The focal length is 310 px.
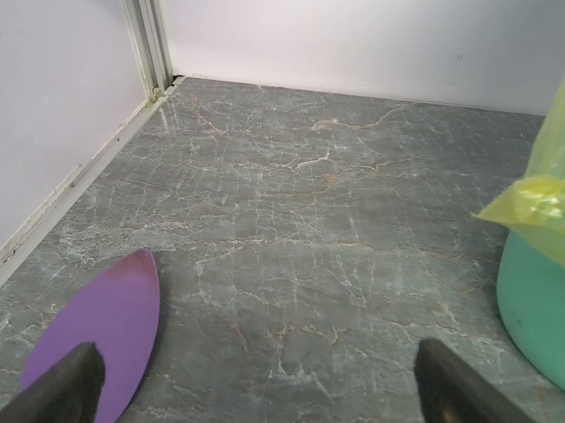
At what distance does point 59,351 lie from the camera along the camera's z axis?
184 millimetres

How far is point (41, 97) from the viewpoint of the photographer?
0.28 m

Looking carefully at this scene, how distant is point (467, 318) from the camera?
22.0 centimetres

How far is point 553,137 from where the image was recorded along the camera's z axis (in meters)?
0.13

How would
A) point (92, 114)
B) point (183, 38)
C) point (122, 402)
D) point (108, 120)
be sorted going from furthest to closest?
point (183, 38) → point (108, 120) → point (92, 114) → point (122, 402)

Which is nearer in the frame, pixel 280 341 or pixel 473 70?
pixel 280 341

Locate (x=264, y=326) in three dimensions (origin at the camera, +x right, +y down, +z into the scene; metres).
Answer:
(-0.013, 0.068, 0.209)

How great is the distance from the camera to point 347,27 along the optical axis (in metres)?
0.38

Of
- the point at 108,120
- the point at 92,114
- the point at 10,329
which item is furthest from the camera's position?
the point at 108,120

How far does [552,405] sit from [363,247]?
0.403 feet

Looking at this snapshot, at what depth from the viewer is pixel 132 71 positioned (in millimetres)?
402

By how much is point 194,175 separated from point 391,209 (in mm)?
178

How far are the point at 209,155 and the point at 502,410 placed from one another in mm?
289

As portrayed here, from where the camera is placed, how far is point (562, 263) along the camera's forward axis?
13.7cm

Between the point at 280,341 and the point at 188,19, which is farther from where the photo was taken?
the point at 188,19

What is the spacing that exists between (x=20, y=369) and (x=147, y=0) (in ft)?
1.28

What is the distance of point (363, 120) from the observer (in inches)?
14.25

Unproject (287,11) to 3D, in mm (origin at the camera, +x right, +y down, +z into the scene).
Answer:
(6, -233, 376)

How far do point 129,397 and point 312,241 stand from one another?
152 millimetres

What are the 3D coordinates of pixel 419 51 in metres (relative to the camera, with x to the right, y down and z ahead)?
(0.161, -0.181, 0.381)

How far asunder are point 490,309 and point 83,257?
287 mm

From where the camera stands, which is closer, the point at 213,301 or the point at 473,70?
the point at 213,301

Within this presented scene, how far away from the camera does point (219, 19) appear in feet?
1.30
